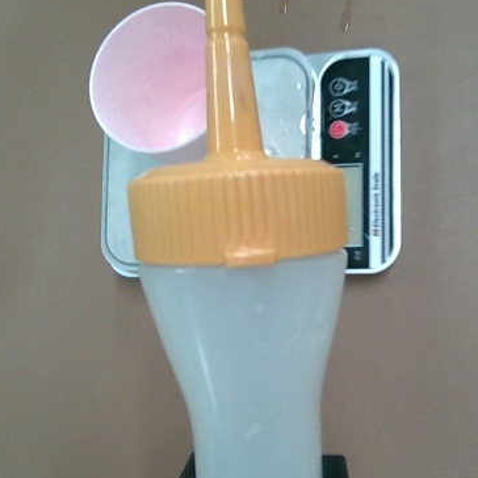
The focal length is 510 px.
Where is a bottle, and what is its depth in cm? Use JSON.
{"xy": [240, 230], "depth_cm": 9.9}
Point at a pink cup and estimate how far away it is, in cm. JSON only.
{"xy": [150, 63], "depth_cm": 27.1}
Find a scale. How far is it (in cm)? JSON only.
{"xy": [328, 107], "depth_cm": 33.5}
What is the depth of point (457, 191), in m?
0.337
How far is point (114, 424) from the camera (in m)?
0.376
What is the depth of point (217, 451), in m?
0.116
